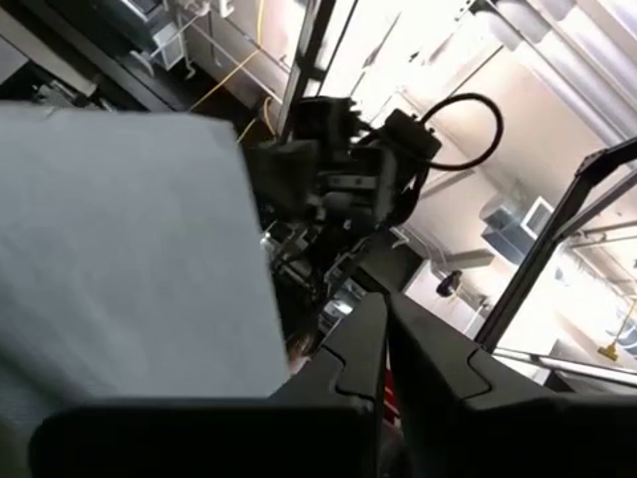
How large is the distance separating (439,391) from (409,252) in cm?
522.1

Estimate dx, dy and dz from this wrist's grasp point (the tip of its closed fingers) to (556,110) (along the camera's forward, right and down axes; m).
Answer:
(2.342, 1.392, -0.777)

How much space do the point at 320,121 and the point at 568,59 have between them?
5.919 ft

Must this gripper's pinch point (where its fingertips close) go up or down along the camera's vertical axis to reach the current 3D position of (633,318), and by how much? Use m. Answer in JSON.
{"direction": "down", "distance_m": 0.617}

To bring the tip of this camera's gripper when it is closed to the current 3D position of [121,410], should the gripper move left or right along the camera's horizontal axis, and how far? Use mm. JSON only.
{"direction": "left", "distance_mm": 33}

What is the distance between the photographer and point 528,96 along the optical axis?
2.538 m

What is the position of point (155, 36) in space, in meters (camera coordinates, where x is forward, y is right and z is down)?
(4.686, -1.731, -2.162)

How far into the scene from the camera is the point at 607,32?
62.37 inches

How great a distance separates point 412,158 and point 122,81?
5429 mm

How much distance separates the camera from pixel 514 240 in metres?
3.358

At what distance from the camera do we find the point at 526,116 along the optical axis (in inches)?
105.86

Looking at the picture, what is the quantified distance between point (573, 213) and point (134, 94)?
5.164 metres

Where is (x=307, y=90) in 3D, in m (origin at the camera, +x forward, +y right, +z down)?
(2.525, -0.063, -0.865)

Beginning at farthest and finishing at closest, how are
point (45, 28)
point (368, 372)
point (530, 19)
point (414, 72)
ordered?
1. point (45, 28)
2. point (414, 72)
3. point (530, 19)
4. point (368, 372)

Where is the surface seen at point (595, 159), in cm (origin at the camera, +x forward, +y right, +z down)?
(90.0, 60.6, -17.3)

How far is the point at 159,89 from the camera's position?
5.193m

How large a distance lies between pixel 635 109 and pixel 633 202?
1267 mm

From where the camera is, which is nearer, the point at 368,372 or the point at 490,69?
the point at 368,372

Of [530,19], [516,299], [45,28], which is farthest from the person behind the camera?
[45,28]

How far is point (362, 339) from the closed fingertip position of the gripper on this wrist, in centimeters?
3.1

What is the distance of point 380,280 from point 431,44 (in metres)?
2.931

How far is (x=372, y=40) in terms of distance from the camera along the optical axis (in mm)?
3078

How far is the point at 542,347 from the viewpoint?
3828 mm

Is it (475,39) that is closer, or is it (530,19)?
(530,19)

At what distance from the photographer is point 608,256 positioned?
3.208 meters

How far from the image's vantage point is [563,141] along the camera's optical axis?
2.606m
